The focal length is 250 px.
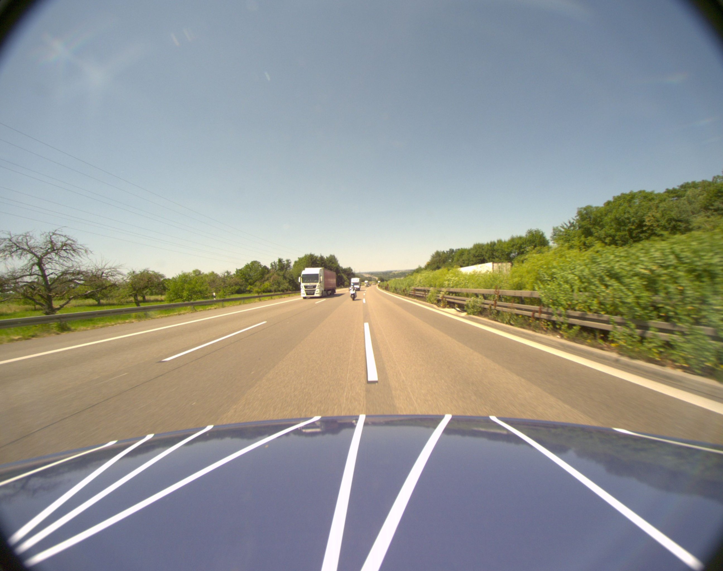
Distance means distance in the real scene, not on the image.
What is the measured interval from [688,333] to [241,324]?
13.3 meters

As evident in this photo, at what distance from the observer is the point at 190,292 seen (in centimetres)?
4286

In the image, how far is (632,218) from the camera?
30.0 metres

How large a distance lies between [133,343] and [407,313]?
38.3 feet

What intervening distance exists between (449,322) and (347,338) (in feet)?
16.7

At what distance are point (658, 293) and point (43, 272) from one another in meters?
40.1

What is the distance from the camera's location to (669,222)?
84.6 ft

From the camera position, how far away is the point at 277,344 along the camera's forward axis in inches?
290

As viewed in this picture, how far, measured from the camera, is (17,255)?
23651mm

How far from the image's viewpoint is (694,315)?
371cm

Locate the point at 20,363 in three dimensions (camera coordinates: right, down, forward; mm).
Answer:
(-8512, 1870, 6310)

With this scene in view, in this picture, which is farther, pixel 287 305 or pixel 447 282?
pixel 287 305

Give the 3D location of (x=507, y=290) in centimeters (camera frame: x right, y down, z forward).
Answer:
(566, 7, 996)

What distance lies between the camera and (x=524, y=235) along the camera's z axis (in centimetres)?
5280

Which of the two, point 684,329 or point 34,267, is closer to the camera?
point 684,329

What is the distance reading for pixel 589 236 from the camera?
36.3 metres

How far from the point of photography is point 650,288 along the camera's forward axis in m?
4.26

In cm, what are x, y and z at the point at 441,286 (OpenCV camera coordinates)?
(508, -14, 1648)

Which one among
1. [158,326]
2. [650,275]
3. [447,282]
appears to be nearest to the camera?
[650,275]

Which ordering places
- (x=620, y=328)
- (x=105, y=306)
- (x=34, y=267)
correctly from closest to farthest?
1. (x=620, y=328)
2. (x=34, y=267)
3. (x=105, y=306)

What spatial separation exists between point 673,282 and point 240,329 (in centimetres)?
1175

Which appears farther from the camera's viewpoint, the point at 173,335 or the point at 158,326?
the point at 158,326

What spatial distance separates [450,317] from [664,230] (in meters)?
31.0
